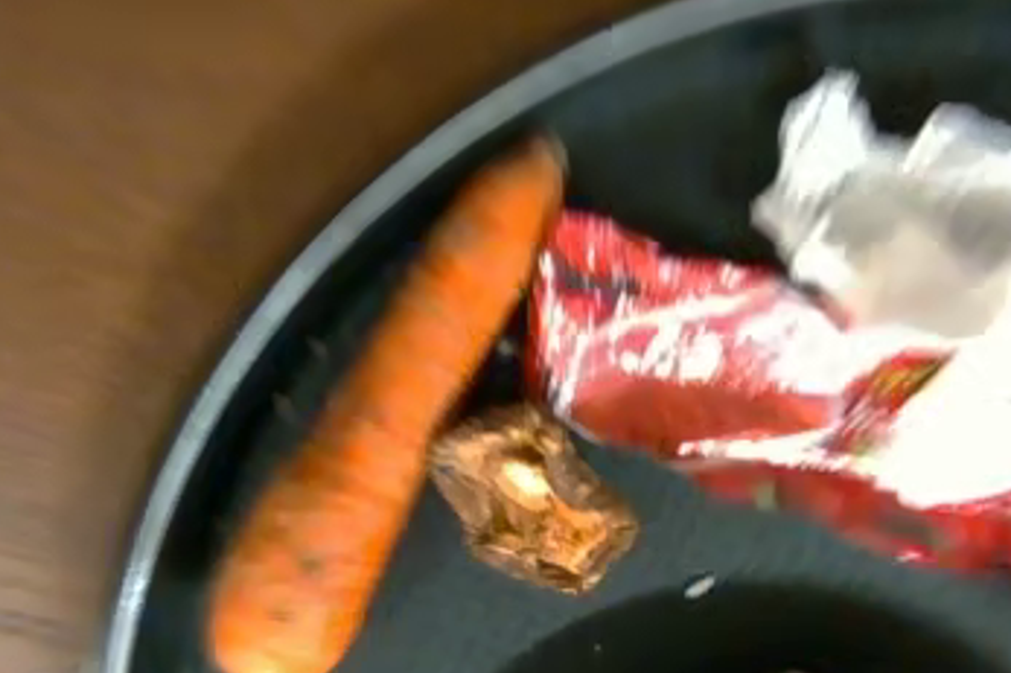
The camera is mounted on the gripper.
### Moving sideways at a steady speed, the red wrapper would exit the picture slowest by heading which way, left or right?
left

### If an outpainting tool extended the scene outward past the red wrapper, away from the orange carrot, which border would grow, left or right?
right

### For a narrow frame that holds only half the photo, right or left, which half should go in so the orange carrot is excluded?
right

